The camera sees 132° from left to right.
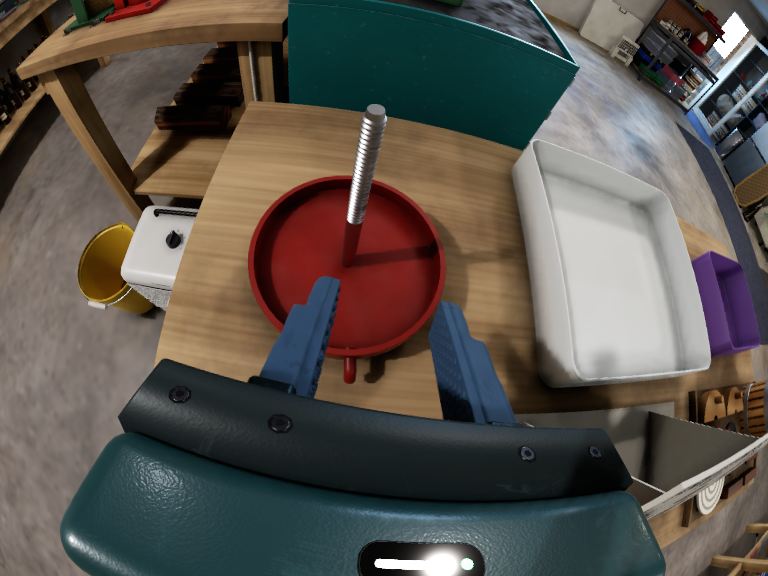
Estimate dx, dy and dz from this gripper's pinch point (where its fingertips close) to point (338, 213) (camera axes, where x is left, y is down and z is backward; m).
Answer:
(0.051, -0.092, -0.206)

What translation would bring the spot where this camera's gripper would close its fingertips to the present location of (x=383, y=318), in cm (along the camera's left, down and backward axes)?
(0.2, 2.0, -17.3)

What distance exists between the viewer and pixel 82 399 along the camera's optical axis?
2.826ft

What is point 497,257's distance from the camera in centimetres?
41.9

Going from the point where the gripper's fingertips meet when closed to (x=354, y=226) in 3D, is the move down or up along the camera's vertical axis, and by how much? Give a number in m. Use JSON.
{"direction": "up", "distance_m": 0.059}

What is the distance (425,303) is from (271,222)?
0.185 m

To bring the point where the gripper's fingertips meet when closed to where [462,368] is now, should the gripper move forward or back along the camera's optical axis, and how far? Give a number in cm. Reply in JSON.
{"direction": "back", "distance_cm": 4.6}

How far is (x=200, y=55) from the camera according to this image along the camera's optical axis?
161.5 cm

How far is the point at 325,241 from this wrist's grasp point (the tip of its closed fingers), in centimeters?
21.0

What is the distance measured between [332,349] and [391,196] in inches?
7.32

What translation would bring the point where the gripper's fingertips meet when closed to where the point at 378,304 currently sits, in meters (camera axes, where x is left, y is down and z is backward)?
(0.007, 0.007, -0.177)

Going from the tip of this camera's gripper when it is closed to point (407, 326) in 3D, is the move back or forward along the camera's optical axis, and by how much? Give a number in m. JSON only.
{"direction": "forward", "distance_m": 0.174}

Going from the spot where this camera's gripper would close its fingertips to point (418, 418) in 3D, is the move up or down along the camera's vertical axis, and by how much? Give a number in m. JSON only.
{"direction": "down", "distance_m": 0.017}

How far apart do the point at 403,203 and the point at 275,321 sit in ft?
0.625

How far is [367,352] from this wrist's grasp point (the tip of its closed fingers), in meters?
0.149

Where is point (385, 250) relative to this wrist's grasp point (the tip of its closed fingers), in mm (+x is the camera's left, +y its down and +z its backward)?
(-1, -49, -200)

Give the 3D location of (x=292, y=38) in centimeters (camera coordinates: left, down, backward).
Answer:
(14.1, -38.5, -39.9)

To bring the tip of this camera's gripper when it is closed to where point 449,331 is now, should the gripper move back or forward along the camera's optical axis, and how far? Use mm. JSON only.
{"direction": "back", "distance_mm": 25}

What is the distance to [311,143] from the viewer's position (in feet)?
1.428

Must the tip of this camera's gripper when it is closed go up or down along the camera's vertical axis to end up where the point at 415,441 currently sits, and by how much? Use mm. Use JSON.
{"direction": "down", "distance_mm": 20}
